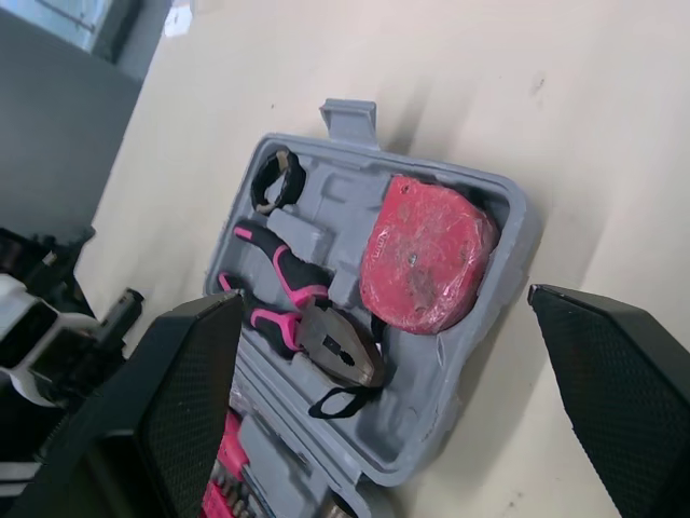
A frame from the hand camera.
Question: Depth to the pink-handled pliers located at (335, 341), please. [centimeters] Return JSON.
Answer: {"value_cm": 19.8}

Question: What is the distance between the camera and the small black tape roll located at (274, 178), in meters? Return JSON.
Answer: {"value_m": 0.283}

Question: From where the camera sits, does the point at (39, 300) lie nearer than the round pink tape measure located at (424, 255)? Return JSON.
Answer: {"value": false}

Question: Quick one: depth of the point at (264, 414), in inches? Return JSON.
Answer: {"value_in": 9.2}

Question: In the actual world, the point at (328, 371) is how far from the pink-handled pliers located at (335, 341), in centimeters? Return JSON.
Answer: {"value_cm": 1.5}

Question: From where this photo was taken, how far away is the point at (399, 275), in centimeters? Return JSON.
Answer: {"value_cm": 17.8}

